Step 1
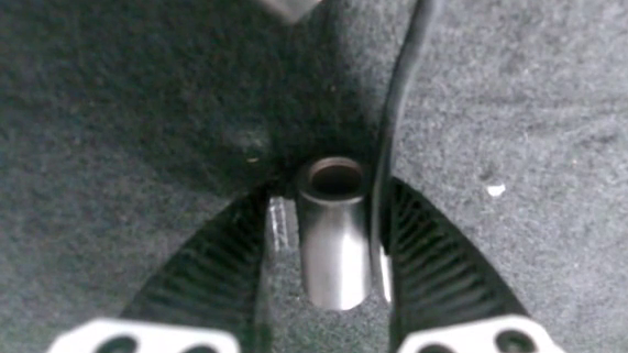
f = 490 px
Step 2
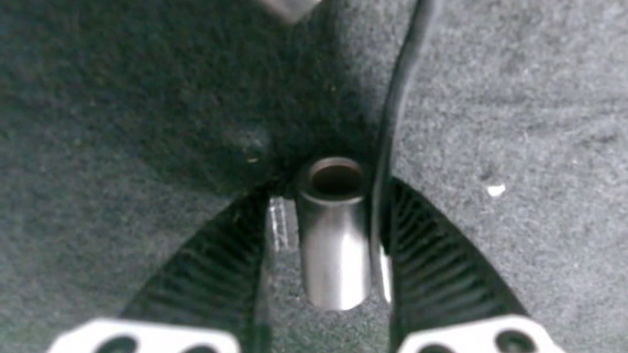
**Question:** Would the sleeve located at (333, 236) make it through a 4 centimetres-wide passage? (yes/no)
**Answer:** Yes

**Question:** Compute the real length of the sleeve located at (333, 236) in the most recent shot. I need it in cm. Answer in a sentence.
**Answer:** In the real world, the longest dimension of the sleeve located at (333, 236) in the most recent shot is about 4.2 centimetres.

